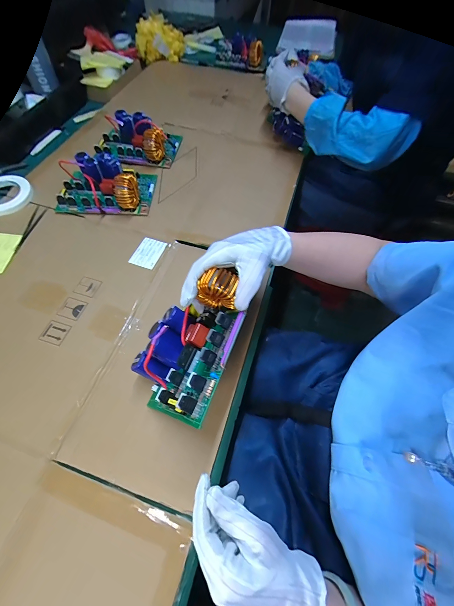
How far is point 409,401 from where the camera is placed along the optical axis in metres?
0.28

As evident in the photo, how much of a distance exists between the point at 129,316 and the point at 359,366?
14.00 inches

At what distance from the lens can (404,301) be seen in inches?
13.20

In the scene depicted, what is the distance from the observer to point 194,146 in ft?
2.20

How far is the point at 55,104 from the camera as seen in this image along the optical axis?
69.5 cm

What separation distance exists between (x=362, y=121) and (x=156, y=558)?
2.486 feet

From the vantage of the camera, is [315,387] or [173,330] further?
[315,387]

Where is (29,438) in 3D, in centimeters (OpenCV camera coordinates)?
(-26.4, 18.1, 34.9)

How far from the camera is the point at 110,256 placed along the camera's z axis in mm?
506

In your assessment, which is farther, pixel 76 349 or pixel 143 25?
pixel 143 25

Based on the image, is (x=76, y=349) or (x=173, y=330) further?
(x=76, y=349)

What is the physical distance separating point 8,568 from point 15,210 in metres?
0.59

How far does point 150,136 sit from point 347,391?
0.64 metres

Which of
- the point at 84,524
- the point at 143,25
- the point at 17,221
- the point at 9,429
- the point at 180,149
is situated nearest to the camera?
the point at 84,524

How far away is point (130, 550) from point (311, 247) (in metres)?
0.44

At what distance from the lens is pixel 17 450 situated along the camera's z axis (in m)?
0.34

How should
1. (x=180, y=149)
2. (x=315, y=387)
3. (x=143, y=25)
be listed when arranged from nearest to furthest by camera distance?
1. (x=315, y=387)
2. (x=180, y=149)
3. (x=143, y=25)

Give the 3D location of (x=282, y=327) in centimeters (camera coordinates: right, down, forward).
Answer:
(25.8, 11.3, 120.5)

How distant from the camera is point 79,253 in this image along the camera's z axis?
0.51m

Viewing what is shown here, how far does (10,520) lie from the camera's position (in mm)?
310

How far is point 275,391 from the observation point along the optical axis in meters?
0.47

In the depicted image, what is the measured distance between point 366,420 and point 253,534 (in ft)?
0.58

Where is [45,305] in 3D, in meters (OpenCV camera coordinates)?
(-0.308, 0.004, 0.440)
